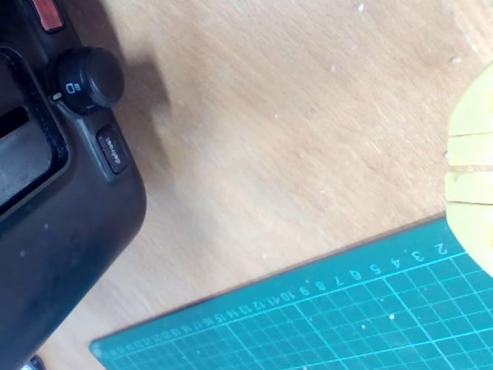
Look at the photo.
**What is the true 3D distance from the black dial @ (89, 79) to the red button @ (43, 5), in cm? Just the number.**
5.9

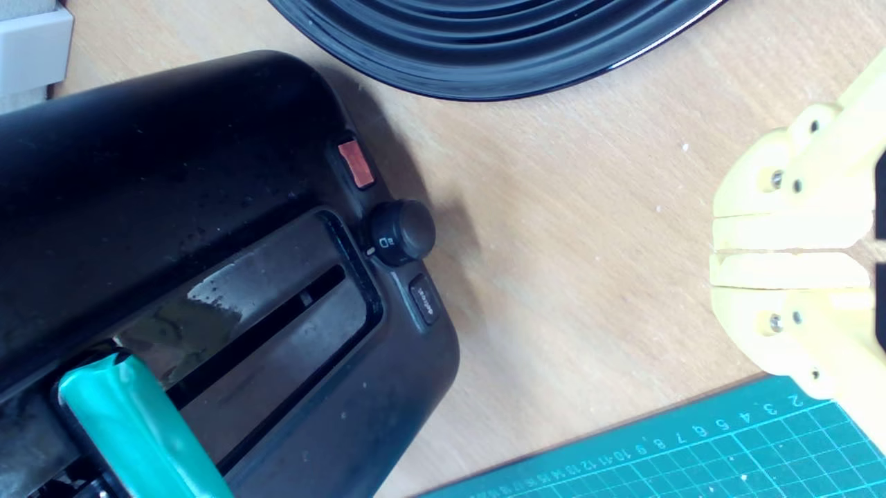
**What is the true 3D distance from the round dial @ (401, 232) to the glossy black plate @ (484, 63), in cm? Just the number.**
11.7

